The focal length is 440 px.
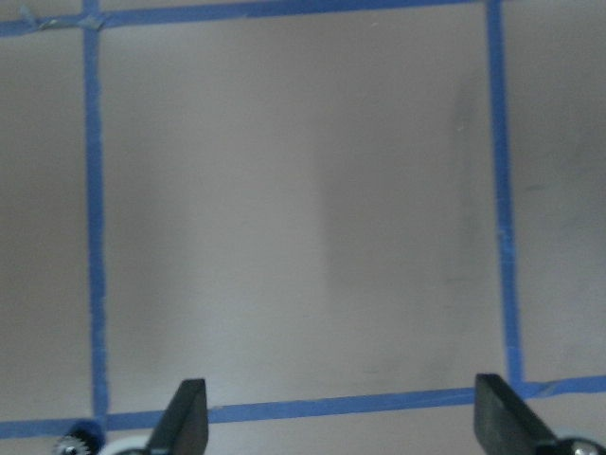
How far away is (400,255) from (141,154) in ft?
0.56

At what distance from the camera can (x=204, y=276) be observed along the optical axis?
270mm

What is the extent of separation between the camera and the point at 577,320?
10.79 inches

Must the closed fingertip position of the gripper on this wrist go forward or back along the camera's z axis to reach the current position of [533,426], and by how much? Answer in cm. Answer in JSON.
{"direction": "back", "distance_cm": 4.8}

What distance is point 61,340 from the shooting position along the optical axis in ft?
0.88

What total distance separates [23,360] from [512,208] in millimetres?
317

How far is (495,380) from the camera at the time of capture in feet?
0.45

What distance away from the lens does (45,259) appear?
267 millimetres

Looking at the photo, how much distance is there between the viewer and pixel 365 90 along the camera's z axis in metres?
0.27

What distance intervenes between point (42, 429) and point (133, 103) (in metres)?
0.21

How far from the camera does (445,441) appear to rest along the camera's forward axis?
27.1cm

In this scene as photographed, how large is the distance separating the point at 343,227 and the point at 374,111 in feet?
0.25

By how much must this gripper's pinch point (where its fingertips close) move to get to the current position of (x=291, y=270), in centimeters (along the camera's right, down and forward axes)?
(-2.2, -3.2, 11.1)

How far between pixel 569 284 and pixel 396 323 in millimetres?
112

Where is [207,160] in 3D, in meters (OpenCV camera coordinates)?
(-0.062, -0.040, 0.271)

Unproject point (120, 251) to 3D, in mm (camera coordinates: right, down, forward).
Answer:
(-115, 17, 269)

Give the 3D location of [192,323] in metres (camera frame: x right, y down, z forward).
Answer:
(-0.071, 0.061, 0.269)

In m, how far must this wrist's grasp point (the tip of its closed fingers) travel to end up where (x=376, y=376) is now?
0.12

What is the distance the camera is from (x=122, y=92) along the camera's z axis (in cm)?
27.1

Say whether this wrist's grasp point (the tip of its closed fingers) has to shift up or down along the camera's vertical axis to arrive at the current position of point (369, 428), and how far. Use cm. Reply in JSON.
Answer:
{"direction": "down", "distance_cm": 6.6}

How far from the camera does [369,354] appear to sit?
271mm

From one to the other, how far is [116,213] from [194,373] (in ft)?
0.36
